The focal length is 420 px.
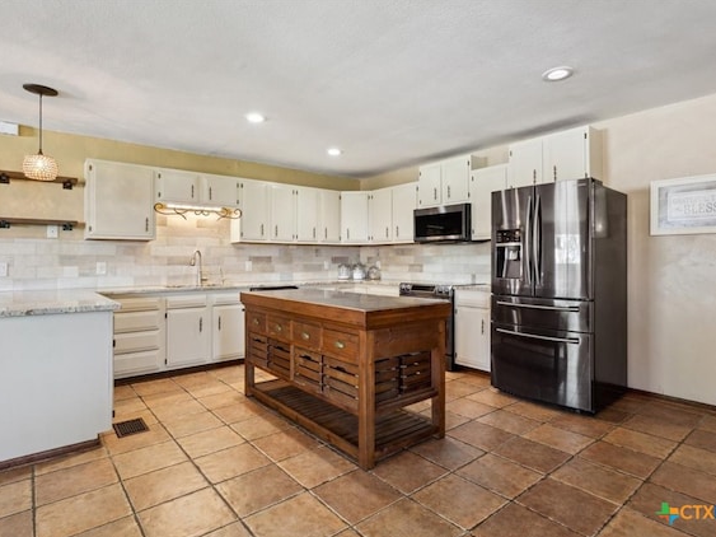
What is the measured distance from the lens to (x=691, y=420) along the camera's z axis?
2994mm

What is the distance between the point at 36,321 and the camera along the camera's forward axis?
2433 millimetres

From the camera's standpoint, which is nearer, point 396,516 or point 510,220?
point 396,516

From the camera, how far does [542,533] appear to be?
1.78 m

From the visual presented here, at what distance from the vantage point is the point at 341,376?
2.53 meters

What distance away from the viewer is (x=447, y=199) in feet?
15.5

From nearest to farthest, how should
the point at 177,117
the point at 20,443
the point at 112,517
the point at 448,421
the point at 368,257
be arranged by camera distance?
the point at 112,517 → the point at 20,443 → the point at 448,421 → the point at 177,117 → the point at 368,257

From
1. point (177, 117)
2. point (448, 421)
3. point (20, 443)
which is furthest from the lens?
point (177, 117)

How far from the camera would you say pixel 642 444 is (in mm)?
2622

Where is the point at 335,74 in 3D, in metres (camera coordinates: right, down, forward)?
(-0.16, -1.32, 2.82)

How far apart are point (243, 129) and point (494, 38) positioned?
2.47 m

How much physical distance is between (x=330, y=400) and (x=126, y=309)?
2458 mm

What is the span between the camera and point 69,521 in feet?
6.14

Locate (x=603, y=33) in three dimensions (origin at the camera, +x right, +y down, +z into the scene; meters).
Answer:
(1.36, -1.30, 2.31)

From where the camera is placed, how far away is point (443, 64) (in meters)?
2.67

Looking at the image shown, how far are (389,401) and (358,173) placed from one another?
417cm

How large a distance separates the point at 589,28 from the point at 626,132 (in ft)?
5.50

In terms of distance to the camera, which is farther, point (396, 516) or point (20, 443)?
point (20, 443)

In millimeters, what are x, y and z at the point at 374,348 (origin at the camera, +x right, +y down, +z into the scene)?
(94, 452, 2368)

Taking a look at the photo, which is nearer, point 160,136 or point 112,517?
point 112,517

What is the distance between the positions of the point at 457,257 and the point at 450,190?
32.5 inches

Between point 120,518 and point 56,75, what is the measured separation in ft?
9.15

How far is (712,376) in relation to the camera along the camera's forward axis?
317 cm
